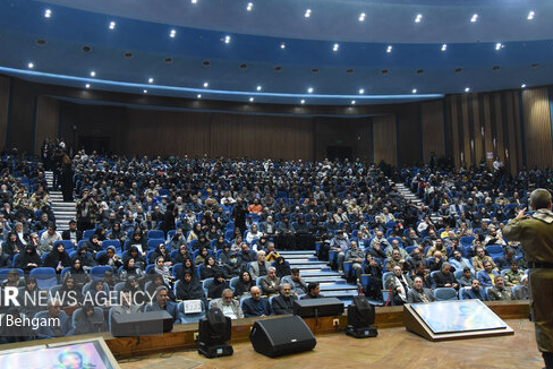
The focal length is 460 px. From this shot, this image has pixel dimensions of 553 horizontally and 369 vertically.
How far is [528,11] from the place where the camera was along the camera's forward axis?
36.4ft

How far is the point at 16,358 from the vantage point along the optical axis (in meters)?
2.35

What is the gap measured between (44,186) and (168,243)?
14.2 ft

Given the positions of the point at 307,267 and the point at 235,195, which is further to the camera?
the point at 235,195

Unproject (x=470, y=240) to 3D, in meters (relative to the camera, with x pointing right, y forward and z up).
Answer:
(3.59, 8.73, -1.03)

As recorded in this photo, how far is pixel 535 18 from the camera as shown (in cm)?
1127

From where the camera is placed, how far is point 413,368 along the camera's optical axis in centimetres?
265

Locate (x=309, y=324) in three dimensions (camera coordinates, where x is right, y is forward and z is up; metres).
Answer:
(0.24, 3.44, -1.02)

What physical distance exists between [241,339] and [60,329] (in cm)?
184

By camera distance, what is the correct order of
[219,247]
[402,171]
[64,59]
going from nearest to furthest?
[219,247] → [64,59] → [402,171]

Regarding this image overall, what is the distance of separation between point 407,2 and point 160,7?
569cm

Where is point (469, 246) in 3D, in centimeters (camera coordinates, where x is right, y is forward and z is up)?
(346, 845, -110)

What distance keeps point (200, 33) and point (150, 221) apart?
545 cm

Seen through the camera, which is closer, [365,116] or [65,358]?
[65,358]

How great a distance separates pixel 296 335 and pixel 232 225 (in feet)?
21.3

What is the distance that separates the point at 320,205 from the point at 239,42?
486cm

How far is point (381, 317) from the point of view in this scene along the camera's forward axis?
3.66m

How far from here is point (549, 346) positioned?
242cm

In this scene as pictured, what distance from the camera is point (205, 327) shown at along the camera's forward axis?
2910 mm

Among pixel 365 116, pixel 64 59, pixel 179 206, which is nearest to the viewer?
pixel 179 206

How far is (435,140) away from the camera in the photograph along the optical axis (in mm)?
17762

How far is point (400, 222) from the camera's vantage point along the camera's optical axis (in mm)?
10010

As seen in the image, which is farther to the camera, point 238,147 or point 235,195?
point 238,147
